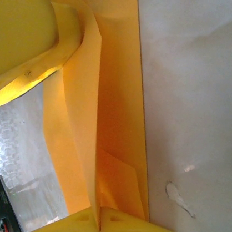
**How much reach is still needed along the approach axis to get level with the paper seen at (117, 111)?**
Around 12 mm

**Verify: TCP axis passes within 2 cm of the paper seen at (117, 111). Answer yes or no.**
No

